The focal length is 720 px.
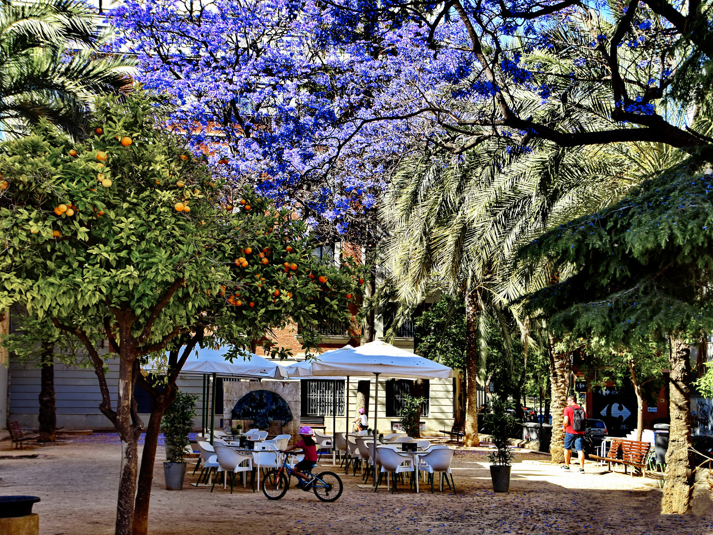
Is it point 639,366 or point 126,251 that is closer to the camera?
point 126,251

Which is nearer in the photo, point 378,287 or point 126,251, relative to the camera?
point 126,251

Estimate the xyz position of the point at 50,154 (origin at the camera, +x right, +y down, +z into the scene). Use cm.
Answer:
(-263, -97, 614)

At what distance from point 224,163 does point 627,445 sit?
462 inches

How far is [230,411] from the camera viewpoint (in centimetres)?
2119

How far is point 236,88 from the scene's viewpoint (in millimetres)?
18375

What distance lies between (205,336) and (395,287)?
529 inches

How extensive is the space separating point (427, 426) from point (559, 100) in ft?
67.3

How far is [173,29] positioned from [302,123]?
242 inches

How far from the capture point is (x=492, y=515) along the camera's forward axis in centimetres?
1089

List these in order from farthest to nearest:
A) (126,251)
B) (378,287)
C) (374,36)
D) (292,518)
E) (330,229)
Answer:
(378,287) → (330,229) → (374,36) → (292,518) → (126,251)

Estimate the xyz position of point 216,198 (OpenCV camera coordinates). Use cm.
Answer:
(-177, -87, 909)

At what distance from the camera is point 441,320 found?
1065 inches

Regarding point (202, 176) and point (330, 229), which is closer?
point (202, 176)

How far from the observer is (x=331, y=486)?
38.8ft

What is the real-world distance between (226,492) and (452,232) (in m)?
7.56

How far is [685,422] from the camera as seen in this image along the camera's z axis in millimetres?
11139

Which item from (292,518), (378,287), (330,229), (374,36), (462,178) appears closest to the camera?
(292,518)

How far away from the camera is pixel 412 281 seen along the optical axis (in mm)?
18388

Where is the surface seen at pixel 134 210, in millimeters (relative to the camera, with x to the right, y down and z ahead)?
(-1959, -501, 6336)

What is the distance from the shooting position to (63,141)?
21.7 feet

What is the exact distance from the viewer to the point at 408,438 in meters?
16.6

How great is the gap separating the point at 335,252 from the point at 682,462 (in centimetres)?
1700
